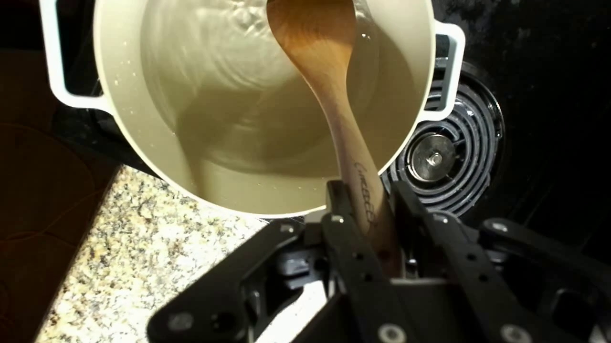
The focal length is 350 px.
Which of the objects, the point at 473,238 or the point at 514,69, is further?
the point at 514,69

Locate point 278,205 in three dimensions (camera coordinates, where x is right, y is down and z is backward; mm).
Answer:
(-25, 29, -301)

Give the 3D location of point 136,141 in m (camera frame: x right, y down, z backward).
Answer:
(-0.121, -0.022, -0.248)

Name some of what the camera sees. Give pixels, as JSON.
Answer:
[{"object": "clear liquid", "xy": [233, 62]}]

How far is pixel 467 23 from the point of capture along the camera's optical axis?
40.7 centimetres

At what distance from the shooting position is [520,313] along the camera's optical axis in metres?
0.074

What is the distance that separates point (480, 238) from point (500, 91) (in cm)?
38.5

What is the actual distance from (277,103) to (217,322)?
11.98 inches

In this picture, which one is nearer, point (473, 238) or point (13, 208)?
point (473, 238)

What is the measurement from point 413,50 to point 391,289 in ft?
0.854

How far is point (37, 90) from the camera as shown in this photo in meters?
1.095

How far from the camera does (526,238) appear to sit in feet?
0.376

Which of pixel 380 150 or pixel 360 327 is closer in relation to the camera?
pixel 360 327

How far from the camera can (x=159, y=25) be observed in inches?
12.36

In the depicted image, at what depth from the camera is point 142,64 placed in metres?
0.303

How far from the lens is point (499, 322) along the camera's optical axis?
0.072m

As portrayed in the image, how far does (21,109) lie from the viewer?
1.099 meters

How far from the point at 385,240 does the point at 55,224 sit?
1.408 metres
